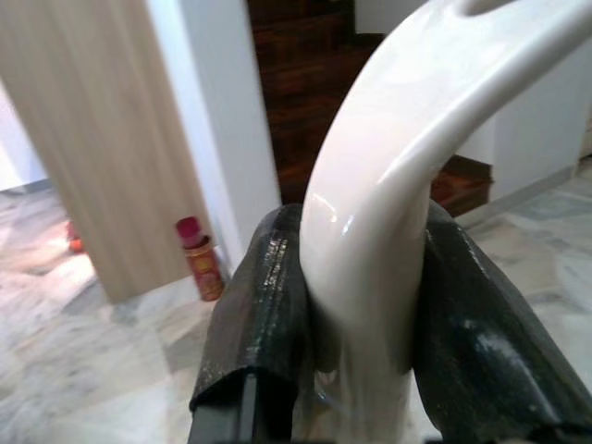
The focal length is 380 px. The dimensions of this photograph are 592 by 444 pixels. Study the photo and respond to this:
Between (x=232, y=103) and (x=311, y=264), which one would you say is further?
(x=232, y=103)

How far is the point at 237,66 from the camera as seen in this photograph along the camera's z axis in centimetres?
87.4

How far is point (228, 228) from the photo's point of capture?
3.644 feet

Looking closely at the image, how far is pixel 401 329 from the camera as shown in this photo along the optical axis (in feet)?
0.219

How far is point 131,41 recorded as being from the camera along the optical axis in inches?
43.12

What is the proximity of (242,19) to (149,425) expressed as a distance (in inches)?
39.47

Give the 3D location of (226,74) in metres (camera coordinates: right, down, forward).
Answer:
(-0.162, -0.330, 0.871)

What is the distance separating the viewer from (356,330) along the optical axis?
6.3 centimetres

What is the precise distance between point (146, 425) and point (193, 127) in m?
0.782

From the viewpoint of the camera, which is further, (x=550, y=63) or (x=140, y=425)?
(x=140, y=425)

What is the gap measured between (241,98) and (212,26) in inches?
6.54

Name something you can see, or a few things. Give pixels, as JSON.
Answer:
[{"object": "dustpan handle", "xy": [388, 186]}]

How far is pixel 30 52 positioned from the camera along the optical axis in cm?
99.6

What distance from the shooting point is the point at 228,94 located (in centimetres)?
88.3

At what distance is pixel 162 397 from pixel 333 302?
1.111 metres

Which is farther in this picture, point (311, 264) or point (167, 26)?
point (167, 26)

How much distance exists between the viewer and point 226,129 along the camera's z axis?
35.51 inches

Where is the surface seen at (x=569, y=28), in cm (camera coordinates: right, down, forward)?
(4.9, -3.4, 6.7)
